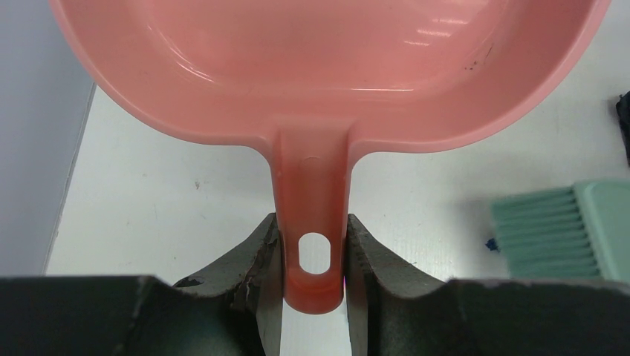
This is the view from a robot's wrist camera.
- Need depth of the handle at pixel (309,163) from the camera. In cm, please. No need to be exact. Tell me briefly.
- In this image, the depth of the handle at pixel (309,163) is roughly 12 cm.
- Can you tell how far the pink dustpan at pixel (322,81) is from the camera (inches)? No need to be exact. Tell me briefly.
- Along the camera's viewing axis, the pink dustpan at pixel (322,81) is 5 in out.
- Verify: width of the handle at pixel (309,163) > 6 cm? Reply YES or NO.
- NO
